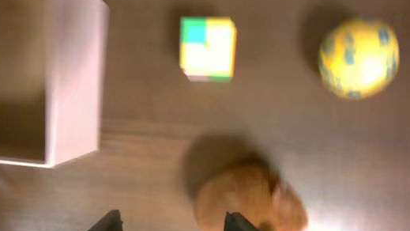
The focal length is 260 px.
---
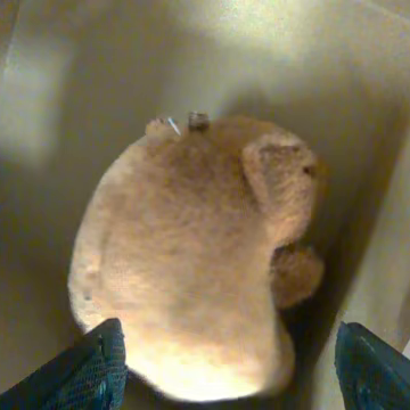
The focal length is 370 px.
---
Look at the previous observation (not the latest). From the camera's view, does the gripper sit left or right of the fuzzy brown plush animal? left
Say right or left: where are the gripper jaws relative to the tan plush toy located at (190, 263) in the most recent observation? right
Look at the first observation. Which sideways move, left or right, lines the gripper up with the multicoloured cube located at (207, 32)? right
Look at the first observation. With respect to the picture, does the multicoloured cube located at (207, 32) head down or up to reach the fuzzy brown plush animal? down
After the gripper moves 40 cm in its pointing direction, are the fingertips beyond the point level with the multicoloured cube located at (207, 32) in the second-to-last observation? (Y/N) Y
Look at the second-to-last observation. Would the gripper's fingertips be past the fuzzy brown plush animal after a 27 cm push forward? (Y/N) Y
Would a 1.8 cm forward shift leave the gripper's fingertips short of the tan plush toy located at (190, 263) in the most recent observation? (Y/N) Y
